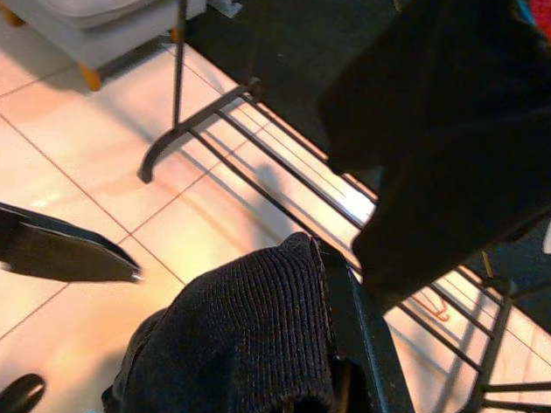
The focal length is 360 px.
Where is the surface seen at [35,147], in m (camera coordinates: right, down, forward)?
(-0.642, -0.157, 0.934)

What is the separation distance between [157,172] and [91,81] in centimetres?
34.2

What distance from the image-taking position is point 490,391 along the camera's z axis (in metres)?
0.81

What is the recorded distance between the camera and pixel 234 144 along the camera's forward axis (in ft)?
3.58

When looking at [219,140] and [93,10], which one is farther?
[219,140]

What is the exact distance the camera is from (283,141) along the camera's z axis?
1.15 m

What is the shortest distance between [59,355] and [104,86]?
764 mm

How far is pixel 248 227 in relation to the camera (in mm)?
982

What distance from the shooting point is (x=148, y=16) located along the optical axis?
93.0 cm

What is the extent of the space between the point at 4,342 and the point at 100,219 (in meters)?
0.32

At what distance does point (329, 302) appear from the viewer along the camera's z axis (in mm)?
70

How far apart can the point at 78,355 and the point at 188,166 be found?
21.27 inches

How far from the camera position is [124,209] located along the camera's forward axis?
92.2 centimetres

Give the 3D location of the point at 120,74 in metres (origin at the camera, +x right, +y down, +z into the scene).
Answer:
(-0.493, -0.420, 1.106)

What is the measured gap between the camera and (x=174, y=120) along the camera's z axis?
33.62 inches

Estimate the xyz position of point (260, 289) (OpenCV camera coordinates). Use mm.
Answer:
(-3, 18, 76)

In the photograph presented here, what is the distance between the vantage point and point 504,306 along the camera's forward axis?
2.964 feet

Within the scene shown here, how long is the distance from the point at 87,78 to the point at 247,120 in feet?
1.59

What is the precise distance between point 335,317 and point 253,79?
1047 millimetres
